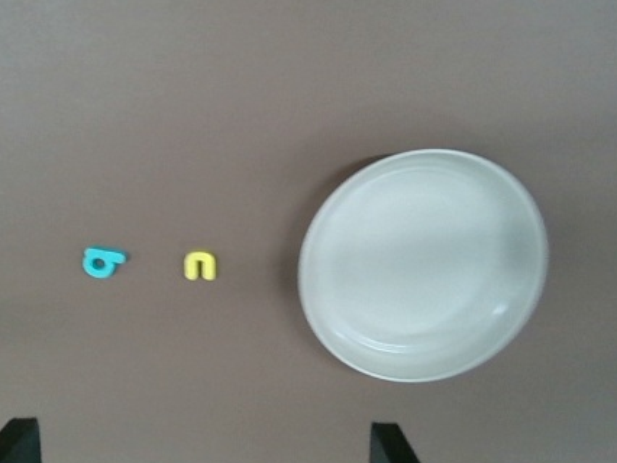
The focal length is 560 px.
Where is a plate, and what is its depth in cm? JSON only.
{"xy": [422, 264], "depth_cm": 46.7}
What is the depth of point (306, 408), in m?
0.507
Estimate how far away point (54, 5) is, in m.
0.410
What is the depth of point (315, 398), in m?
0.504
